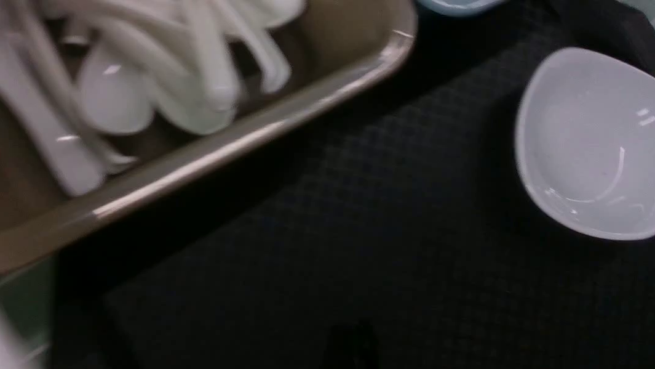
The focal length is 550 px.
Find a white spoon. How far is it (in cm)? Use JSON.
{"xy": [115, 100], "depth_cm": 31.3}
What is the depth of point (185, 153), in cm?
24.5
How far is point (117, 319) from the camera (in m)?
0.298
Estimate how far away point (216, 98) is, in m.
0.313
